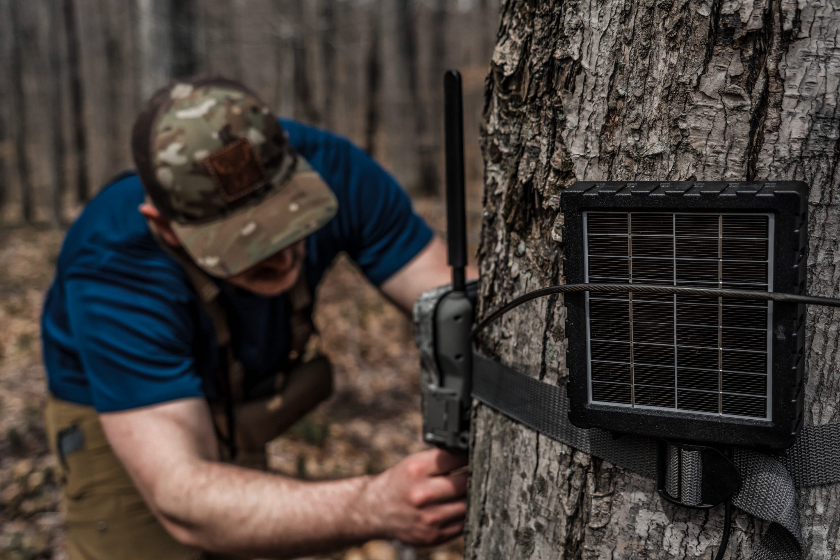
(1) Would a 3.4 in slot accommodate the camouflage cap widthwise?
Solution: No
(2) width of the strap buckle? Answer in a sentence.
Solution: From the image, the width of the strap buckle is estimated at 2.1 in.
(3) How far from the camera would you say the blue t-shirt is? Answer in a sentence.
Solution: Judging by eye, the blue t-shirt is 43.1 in from the camera.
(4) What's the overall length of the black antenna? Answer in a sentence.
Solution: A ruler laid along the black antenna would read about 6.6 in.
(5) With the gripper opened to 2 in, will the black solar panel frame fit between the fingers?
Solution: No
